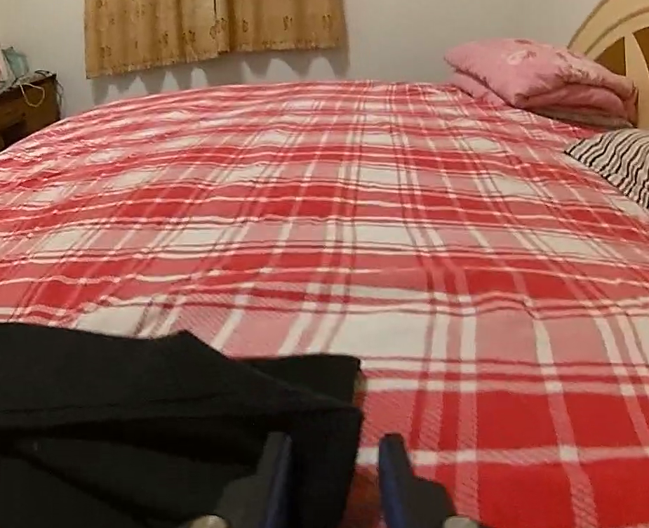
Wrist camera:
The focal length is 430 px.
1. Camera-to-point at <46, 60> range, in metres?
around 2.20 m
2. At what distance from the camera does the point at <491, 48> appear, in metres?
around 1.07 m
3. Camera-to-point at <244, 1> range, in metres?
around 1.96 m
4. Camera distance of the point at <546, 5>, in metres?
around 1.75 m
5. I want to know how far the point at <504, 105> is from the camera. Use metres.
around 0.95 m
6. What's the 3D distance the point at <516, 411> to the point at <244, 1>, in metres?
around 2.38 m
